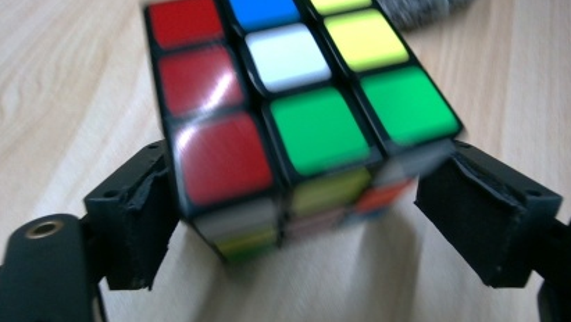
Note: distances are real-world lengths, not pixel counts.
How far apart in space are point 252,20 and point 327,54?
0.02 meters

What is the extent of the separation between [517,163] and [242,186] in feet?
0.38

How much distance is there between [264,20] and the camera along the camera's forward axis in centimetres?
8.3

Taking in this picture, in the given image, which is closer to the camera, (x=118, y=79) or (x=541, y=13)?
(x=118, y=79)

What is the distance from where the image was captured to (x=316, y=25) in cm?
8.4

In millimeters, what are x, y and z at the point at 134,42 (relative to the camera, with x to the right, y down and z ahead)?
(-72, -57, 142)

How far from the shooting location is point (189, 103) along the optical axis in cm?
7.2

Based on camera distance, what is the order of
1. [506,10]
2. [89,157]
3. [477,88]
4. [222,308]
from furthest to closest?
1. [506,10]
2. [477,88]
3. [89,157]
4. [222,308]

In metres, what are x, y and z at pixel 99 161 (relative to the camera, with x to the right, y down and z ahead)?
(-0.071, 0.000, 0.114)

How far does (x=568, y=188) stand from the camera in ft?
0.38

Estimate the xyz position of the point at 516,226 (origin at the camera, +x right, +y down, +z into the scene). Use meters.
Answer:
(0.047, 0.013, 0.061)

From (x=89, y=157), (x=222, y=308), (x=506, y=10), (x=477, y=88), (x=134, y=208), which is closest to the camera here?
(x=134, y=208)

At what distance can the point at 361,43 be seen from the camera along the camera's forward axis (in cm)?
8.2

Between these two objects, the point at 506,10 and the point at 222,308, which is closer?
the point at 222,308

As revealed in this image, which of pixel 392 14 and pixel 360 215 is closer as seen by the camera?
pixel 360 215

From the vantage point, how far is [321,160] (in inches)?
2.63

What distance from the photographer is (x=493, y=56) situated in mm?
145

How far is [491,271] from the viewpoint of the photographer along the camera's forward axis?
0.07 metres

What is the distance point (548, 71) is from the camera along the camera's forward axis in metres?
0.14

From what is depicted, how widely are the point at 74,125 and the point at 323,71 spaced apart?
0.345 ft

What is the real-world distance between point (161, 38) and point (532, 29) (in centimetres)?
17.9

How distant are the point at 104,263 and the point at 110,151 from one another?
2.62 inches
